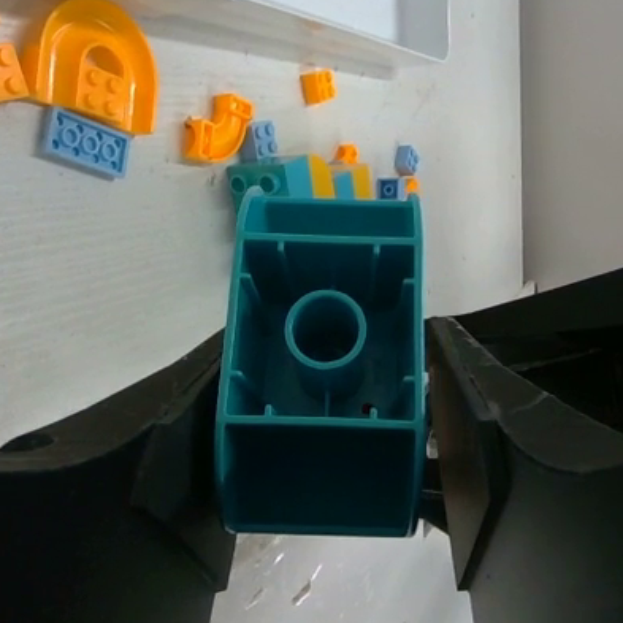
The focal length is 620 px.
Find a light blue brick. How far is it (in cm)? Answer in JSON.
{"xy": [81, 141], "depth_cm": 20.8}
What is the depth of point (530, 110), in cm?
77.9
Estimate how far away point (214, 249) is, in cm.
27.5
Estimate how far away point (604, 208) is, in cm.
76.4
